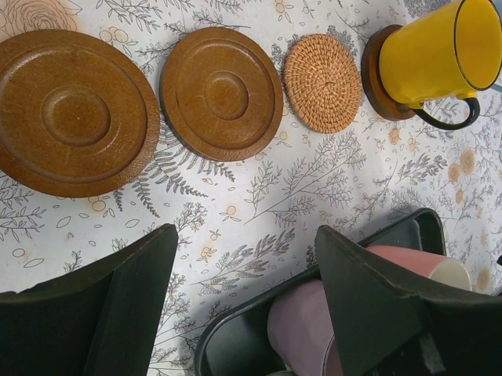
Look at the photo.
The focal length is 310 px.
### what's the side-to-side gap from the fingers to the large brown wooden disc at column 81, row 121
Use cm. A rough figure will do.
11 cm to the left

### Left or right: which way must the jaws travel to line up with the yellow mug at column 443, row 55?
right

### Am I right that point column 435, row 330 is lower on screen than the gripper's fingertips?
yes

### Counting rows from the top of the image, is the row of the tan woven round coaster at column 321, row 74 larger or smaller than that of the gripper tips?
smaller

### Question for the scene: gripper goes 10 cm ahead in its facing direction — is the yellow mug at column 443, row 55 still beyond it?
yes

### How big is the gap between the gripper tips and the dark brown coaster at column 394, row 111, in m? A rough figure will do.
0.29 m

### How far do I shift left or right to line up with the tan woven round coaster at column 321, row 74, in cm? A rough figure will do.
7 cm to the right

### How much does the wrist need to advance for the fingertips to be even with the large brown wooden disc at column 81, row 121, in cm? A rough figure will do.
9 cm

